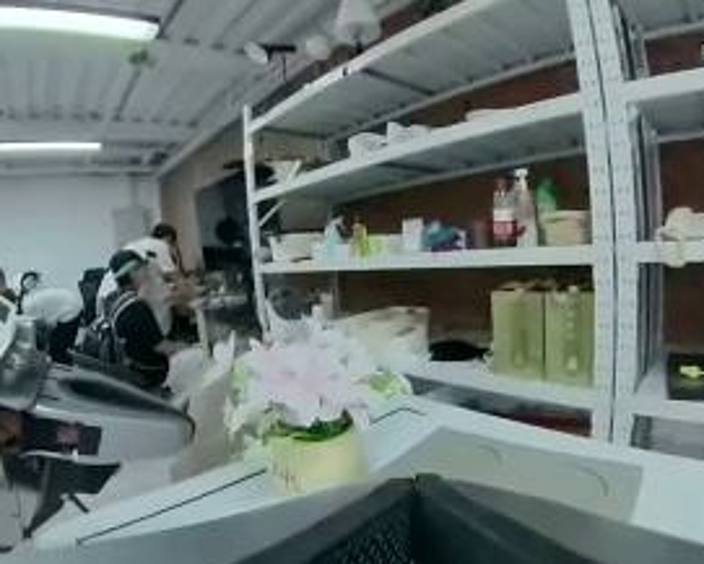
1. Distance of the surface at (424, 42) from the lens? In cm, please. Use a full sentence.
The z-distance from the camera to the surface at (424, 42) is 135.9 cm.
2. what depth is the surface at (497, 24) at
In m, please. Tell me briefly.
The surface at (497, 24) is at a depth of 1.207 m.
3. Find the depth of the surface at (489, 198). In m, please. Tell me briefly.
The surface at (489, 198) is at a depth of 1.824 m.
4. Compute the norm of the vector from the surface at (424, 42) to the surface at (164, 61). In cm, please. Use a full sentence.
A straight line from the surface at (424, 42) to the surface at (164, 61) would be 264.8 cm long.
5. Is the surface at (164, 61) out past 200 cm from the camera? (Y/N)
Y
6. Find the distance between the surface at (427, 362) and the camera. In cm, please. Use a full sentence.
From where the picture was taken, the surface at (427, 362) is about 150.1 cm away.
